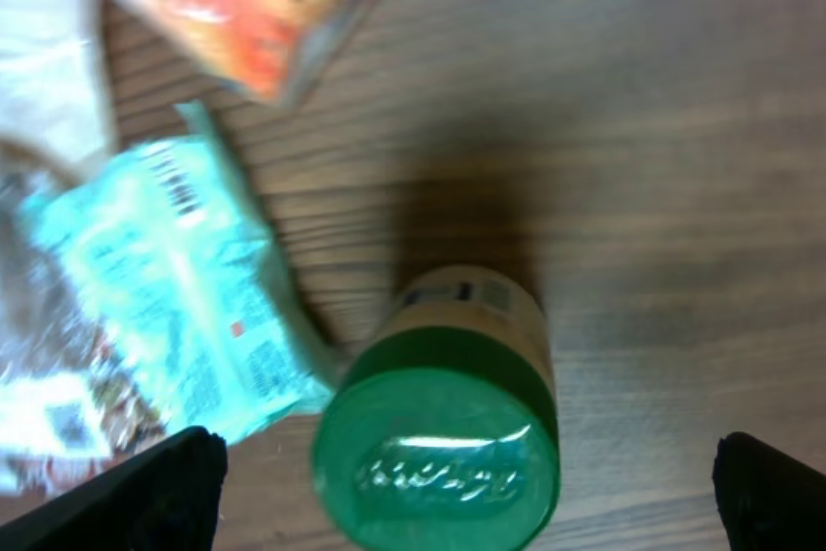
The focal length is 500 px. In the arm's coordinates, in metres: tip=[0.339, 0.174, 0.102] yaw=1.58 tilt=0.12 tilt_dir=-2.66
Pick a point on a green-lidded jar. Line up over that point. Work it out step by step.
Green-lidded jar: at (438, 479)
Where the gripper would land: (484, 382)
Gap right in the picture ≈ -0.011 m
Gap up in the picture ≈ -0.025 m
Picture right, in the arm's axes = (cos(yaw), sin(yaw)) = (cos(1.58), sin(1.58)) = (-0.009, 1.000)
Picture up, in the arm's axes = (-sin(yaw), cos(yaw)) = (-1.000, -0.009)
Move = gap right * picture right + gap up * picture up = -0.011 * (-0.009, 1.000) + (-0.025) * (-1.000, -0.009) = (0.025, -0.011) m
Goal = tip + move = (0.339, 0.174) + (0.025, -0.011) = (0.364, 0.163) m
Distance to move = sqrt(0.025^2 + (-0.011)^2) = 0.027 m
Lined up to begin with (within 0.02 m)? 0.027 >= 0.02, so no
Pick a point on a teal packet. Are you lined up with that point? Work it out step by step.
Teal packet: at (155, 234)
Where the gripper would land: (484, 382)
Gap right in the picture ≈ -0.124 m
Gap up in the picture ≈ 0.019 m
Picture right, in the arm's axes = (cos(yaw), sin(yaw)) = (cos(1.58), sin(1.58)) = (-0.009, 1.000)
Picture up, in the arm's axes = (-sin(yaw), cos(yaw)) = (-1.000, -0.009)
Move = gap right * picture right + gap up * picture up = -0.124 * (-0.009, 1.000) + 0.019 * (-1.000, -0.009) = (-0.018, -0.124) m
Goal = tip + move = (0.339, 0.174) + (-0.018, -0.124) = (0.321, 0.050) m
Distance to move = sqrt((-0.018)^2 + (-0.124)^2) = 0.125 m
Lined up (within 0.02 m)? 0.125 >= 0.02, so no
